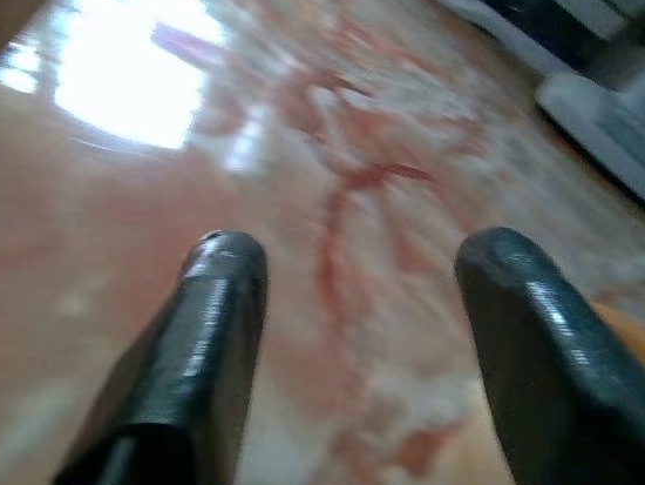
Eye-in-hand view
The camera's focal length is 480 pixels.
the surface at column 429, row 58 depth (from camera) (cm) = 42.6
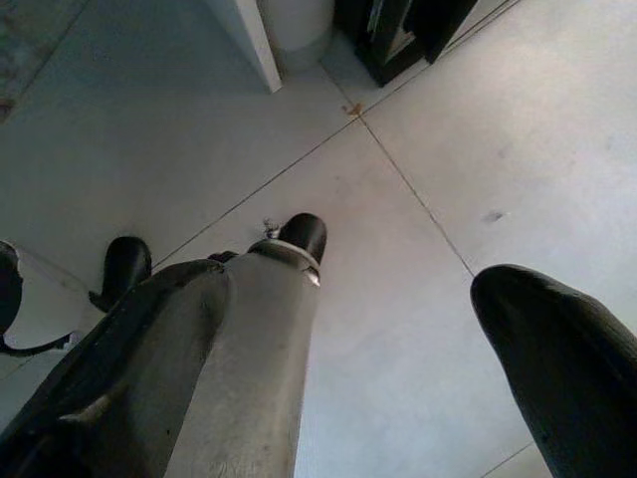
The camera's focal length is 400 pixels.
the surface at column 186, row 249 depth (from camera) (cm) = 61.1
